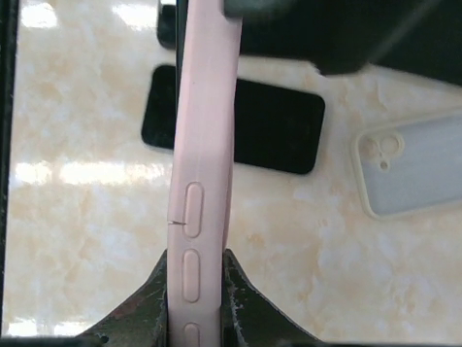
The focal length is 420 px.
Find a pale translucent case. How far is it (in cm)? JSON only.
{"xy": [457, 156], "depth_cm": 35.1}
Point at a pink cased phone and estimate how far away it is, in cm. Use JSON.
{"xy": [203, 149], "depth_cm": 9.0}
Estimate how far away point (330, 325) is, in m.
0.35
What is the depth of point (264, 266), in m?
0.35
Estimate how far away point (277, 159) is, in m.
0.35
